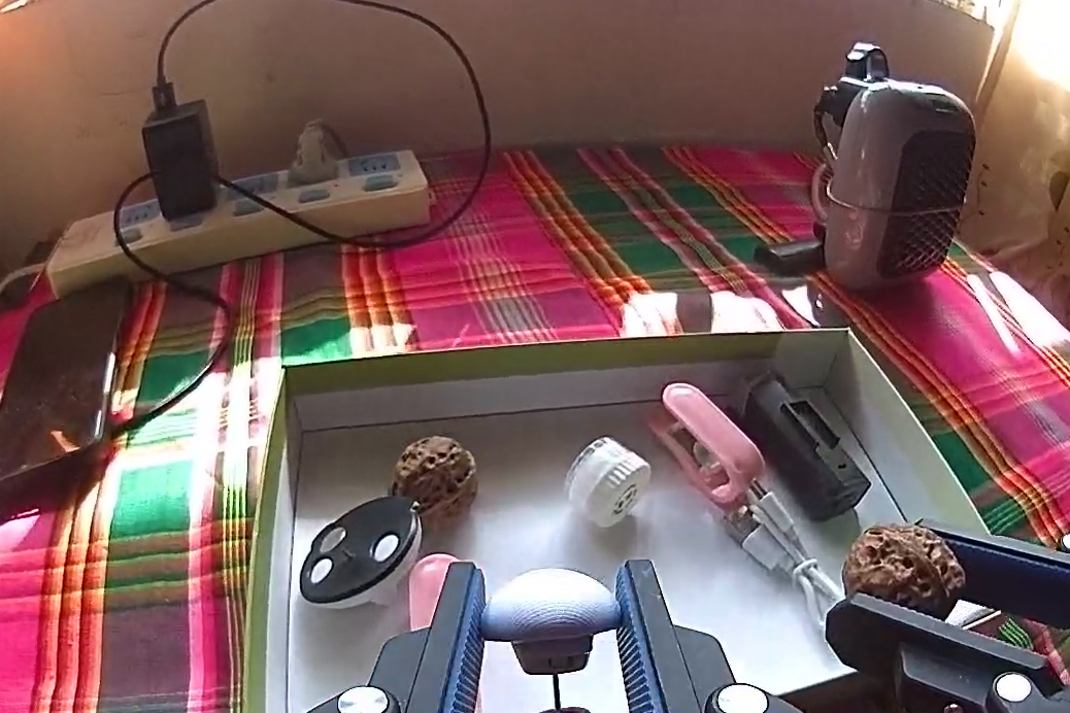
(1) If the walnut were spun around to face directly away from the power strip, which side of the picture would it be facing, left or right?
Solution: Right
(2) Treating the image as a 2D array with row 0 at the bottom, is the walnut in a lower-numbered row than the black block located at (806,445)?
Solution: Yes
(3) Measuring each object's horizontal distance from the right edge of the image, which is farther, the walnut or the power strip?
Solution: The power strip
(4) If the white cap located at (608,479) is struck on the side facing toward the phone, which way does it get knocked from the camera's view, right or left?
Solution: Right
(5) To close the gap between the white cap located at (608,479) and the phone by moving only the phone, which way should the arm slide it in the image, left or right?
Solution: Right
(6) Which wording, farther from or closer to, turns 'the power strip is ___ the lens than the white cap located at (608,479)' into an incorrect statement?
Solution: Closer to
